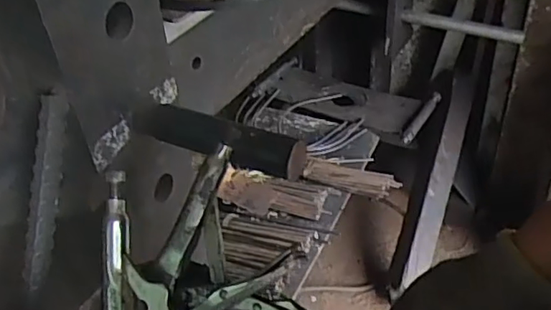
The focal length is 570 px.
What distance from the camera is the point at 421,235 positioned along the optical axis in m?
1.353

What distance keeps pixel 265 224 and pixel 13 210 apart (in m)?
0.625

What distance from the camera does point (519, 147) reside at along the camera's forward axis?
1.512 metres

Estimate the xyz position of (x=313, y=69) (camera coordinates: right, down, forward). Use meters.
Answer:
(0.098, -0.219, 1.466)

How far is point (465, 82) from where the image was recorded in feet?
4.703

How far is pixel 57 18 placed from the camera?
40.4 cm

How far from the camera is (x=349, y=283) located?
1.499 metres

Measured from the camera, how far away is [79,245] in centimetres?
62.4

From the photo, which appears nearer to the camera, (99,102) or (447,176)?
(99,102)

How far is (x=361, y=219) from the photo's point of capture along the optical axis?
1578 mm

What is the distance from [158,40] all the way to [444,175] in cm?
105.4

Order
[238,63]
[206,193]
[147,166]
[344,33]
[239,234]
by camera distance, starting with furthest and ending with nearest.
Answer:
[344,33], [239,234], [238,63], [147,166], [206,193]

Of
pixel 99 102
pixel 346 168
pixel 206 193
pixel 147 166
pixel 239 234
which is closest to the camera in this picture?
pixel 206 193

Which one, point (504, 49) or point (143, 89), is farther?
point (504, 49)

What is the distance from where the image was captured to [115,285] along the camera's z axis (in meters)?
0.360

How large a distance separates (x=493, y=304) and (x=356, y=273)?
1.146 m

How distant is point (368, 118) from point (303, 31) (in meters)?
0.481

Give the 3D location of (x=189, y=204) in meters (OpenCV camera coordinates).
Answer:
(-0.055, 0.031, 0.366)

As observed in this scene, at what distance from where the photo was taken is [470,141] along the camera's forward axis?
4.981 ft

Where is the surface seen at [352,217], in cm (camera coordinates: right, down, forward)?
(21.2, 17.1, 158.0)

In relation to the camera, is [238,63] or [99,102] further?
[238,63]

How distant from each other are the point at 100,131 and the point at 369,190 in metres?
0.755

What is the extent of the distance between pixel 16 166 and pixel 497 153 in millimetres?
1314
